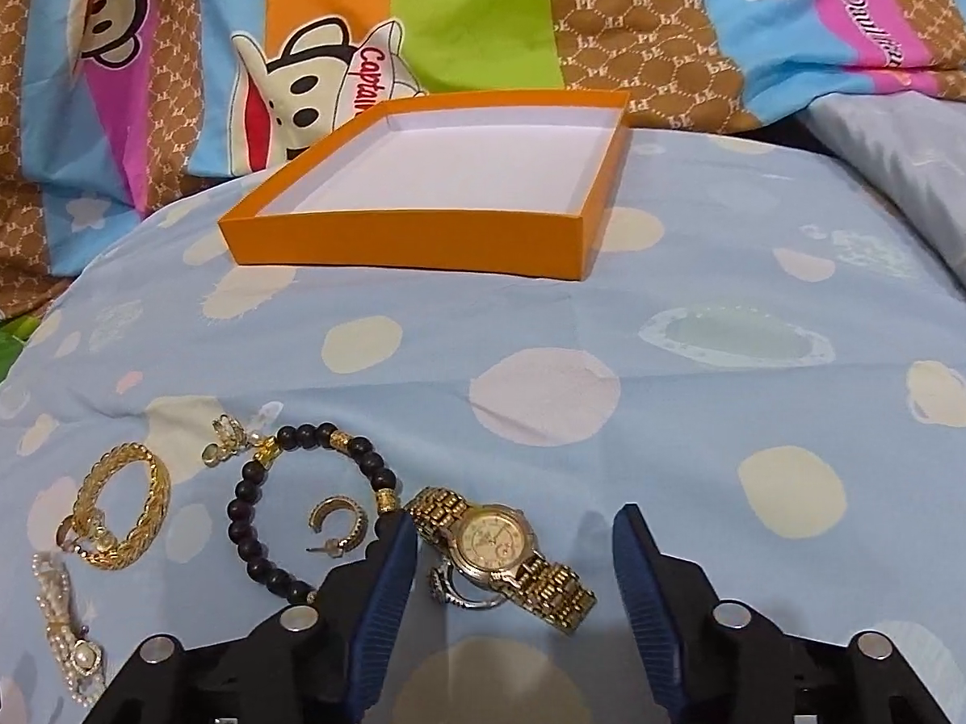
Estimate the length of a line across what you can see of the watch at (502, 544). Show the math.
Physical size: about 2.3 cm
Opposite edges: (490, 591), (513, 508)
Size in the image = sqrt((513 - 490)^2 + (591 - 508)^2) = 86 px
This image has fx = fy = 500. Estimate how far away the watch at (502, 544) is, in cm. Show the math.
Depth = focal length * physical size / size in the image = 500 * 2.3 / 86 = 13.4 cm
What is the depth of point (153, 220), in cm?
34.9
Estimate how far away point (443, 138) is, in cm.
34.2
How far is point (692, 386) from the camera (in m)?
0.16
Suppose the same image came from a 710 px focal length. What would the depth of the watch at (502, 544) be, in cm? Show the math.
Depth = focal length * physical size / size in the image = 710 * 2.3 / 86 = 19.0 cm
